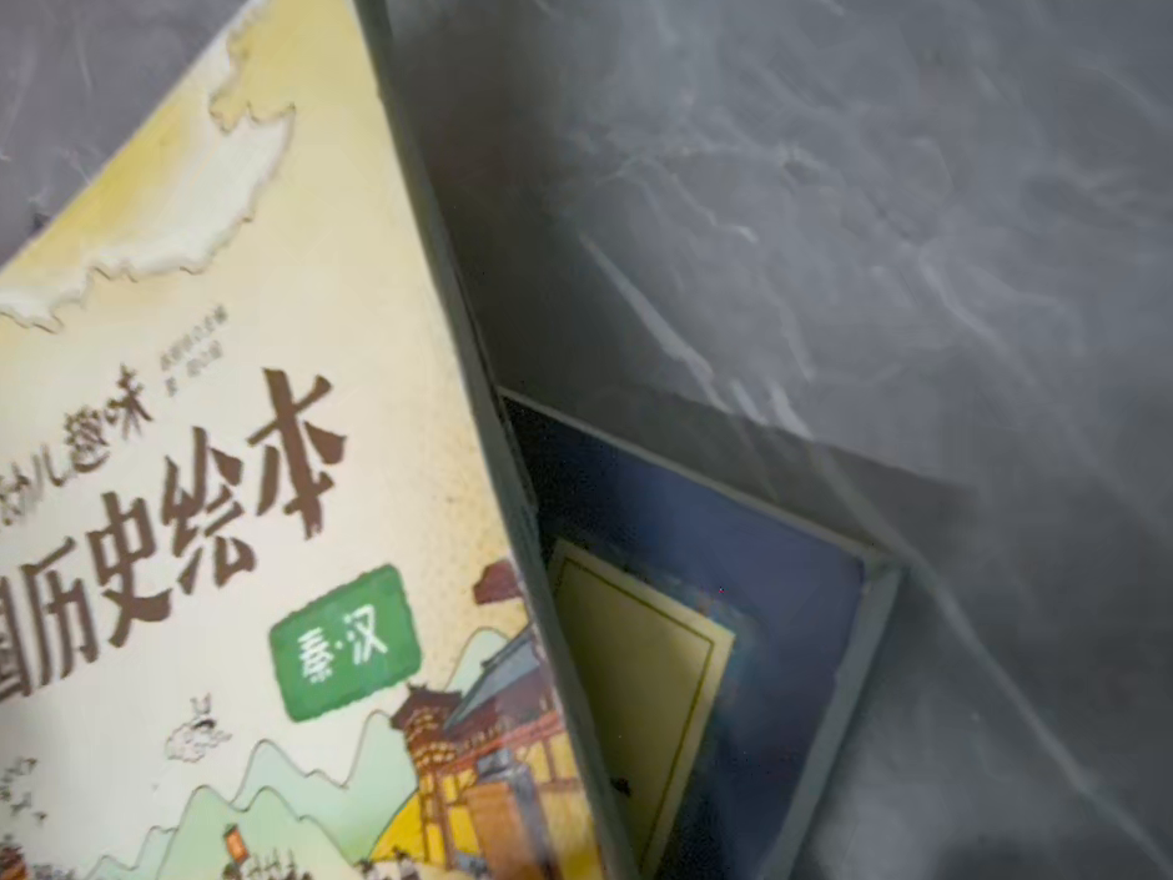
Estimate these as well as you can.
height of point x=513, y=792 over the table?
It's 2.8 cm up.

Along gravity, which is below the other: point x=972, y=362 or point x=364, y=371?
It's point x=972, y=362.

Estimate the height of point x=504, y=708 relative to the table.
Its height is 2.9 cm.

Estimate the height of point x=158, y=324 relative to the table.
It's 3.3 cm up.

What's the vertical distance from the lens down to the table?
The camera is at 10.9 cm.

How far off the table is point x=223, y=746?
Its height is 2.9 cm.

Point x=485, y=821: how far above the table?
Its height is 2.8 cm.

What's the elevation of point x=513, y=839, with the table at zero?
Its height is 2.8 cm.

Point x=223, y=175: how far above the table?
It's 3.4 cm up.

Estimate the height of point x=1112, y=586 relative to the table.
It's 0.0 cm up.

